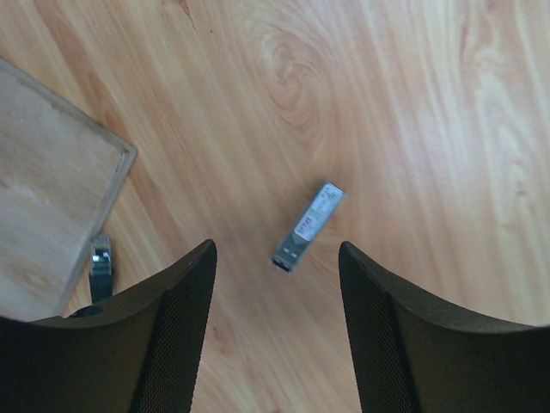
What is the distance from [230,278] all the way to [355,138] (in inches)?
4.23

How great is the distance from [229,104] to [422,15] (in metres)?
0.097

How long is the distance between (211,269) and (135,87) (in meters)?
0.106

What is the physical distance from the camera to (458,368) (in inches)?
2.14

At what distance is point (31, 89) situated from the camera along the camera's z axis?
0.570 ft

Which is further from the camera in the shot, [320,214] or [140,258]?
[140,258]

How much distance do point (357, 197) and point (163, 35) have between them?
0.417 ft

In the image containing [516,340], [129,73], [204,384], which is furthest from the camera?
[204,384]

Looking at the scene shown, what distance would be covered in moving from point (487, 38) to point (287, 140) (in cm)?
9.9

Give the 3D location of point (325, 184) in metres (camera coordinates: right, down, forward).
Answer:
(0.022, -0.012, 0.169)

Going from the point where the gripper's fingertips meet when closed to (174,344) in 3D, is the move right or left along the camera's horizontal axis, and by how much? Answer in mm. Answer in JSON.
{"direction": "left", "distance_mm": 30}

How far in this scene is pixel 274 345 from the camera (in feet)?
0.693

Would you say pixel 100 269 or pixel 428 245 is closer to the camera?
pixel 428 245

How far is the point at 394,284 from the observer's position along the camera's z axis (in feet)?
0.331

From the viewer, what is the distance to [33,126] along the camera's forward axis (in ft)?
0.586

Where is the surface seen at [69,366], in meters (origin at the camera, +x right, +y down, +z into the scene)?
(-0.033, 0.025, 0.052)

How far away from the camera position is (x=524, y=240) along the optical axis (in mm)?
168

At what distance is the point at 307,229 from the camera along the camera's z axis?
0.175m

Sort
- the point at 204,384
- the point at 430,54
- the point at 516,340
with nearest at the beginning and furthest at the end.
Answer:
the point at 516,340, the point at 430,54, the point at 204,384

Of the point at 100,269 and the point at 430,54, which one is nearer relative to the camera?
the point at 430,54

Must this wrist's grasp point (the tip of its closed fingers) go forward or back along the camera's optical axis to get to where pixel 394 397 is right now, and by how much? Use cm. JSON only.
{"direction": "back", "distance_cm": 6.5}

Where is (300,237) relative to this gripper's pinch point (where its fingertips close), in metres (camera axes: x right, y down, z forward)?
(0.011, -0.005, 0.028)

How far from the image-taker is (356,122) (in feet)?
0.537

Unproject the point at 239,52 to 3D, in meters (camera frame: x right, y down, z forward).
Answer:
(-0.020, -0.076, 0.162)

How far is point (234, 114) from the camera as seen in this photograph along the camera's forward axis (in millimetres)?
172

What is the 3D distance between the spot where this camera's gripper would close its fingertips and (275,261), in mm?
35

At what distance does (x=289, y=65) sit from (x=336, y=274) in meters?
0.113
